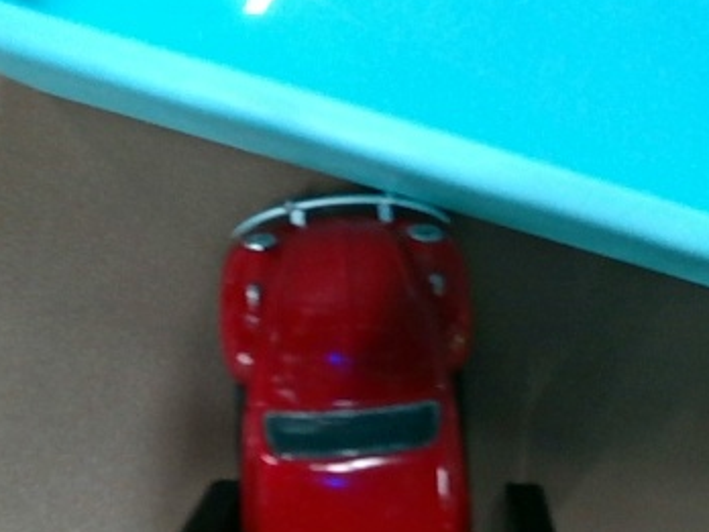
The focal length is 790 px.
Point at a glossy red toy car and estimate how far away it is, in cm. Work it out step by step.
Location: (345, 306)
Edge pixels: (243, 464), (463, 456)
Span in the image = √((463 − 243)² + (464 − 456)²) = 220 px
Real span ≈ 3.8 cm
Distance = focal length × real span / span in the image = 790 × 3.8 / 220 = 13.6 cm
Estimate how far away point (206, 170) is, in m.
0.165
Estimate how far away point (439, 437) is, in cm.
13.7
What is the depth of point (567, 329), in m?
0.175
